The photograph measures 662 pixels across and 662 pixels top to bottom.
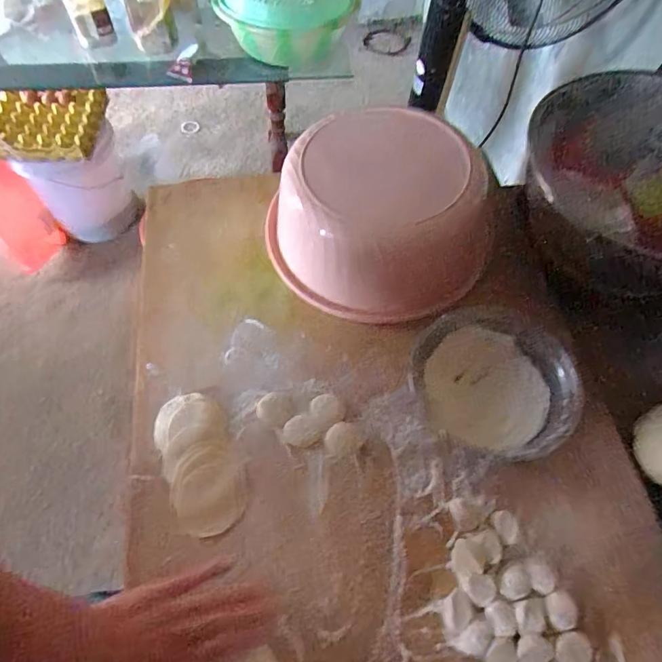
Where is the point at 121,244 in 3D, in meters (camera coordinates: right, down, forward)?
(-0.696, -0.287, 1.558)

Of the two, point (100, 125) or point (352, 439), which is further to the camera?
point (100, 125)

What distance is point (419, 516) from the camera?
507mm

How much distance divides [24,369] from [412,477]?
4.698ft

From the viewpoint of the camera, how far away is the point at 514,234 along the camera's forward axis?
0.61m

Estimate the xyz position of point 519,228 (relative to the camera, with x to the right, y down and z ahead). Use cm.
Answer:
(24.3, -13.3, 60.8)

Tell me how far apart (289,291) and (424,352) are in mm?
211

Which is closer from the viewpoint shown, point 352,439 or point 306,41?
point 352,439

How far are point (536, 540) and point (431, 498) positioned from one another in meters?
0.11

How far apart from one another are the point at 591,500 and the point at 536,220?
13.27 inches

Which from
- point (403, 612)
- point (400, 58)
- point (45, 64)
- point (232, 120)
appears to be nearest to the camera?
point (403, 612)

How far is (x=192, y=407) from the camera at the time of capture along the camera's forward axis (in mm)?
565

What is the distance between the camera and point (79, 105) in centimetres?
137.0

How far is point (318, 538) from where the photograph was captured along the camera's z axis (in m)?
0.50

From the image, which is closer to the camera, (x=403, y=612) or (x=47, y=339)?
(x=403, y=612)

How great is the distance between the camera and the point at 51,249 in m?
1.53

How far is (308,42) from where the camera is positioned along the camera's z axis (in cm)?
119.2

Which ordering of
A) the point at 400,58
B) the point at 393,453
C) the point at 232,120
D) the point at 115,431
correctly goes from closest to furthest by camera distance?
the point at 393,453
the point at 115,431
the point at 232,120
the point at 400,58

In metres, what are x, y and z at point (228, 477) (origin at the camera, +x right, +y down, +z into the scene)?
(-0.115, 0.165, 0.527)

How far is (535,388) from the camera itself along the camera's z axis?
563 mm

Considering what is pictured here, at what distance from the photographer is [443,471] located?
1.739 feet

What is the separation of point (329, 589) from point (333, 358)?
26.2cm

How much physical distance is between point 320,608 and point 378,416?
211 mm
